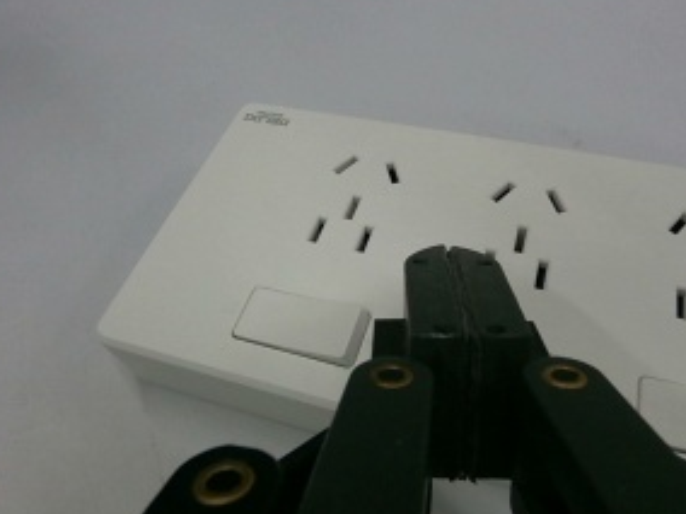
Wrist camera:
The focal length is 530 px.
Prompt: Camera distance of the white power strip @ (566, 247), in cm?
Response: Roughly 12.1cm.

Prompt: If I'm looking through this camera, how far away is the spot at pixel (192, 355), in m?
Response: Estimated at 0.122m.

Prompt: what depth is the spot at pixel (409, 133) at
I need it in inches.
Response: Around 5.9in.

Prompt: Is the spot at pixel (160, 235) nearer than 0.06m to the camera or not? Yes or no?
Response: no

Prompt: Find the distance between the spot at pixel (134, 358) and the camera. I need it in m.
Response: Maybe 0.131m.

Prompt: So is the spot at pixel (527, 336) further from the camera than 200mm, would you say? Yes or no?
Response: no

